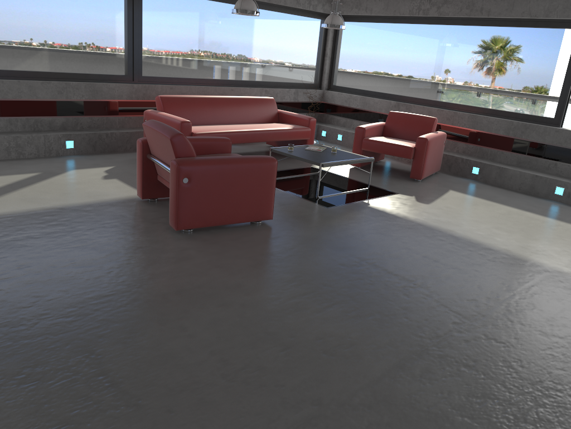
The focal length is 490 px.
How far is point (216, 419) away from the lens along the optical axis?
230cm

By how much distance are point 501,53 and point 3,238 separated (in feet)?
24.3

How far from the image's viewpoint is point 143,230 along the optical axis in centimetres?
446

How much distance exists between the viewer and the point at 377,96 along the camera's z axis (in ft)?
31.5

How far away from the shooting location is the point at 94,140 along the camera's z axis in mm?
7103

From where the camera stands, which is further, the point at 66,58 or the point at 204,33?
the point at 204,33

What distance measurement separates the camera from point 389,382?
2.68 m

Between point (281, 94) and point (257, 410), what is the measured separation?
26.3 feet

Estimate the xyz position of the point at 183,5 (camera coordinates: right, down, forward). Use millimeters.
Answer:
(-1632, -3340, 7930)

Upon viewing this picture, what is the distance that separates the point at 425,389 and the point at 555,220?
4.34m

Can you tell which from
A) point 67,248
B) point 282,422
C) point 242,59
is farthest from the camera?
point 242,59

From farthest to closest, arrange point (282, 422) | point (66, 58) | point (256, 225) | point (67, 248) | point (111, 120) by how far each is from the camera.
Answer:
1. point (111, 120)
2. point (66, 58)
3. point (256, 225)
4. point (67, 248)
5. point (282, 422)

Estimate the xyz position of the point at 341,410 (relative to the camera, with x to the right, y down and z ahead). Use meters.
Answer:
(0.28, 0.96, 2.43)

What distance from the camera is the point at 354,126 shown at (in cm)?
998

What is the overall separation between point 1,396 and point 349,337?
189cm

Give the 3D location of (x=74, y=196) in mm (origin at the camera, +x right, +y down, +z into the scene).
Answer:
(-2225, -191, 5214)

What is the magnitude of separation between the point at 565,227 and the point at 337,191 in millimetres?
2715

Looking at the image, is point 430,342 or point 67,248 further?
point 67,248

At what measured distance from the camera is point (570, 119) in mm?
9292

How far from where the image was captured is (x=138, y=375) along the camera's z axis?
2539 mm

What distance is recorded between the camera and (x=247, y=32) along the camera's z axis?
29.2 ft

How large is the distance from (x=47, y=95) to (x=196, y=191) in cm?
374
